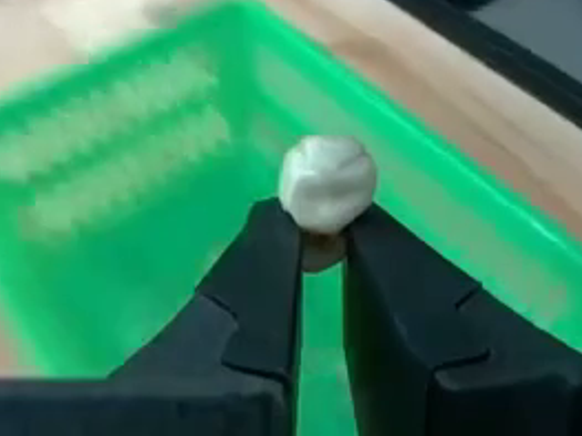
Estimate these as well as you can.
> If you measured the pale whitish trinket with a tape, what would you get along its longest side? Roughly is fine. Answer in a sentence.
The longest measurement of the pale whitish trinket is around 2 cm.
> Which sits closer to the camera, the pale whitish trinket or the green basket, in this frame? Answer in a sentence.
Out of the pale whitish trinket and the green basket, closest to the camera is the pale whitish trinket.
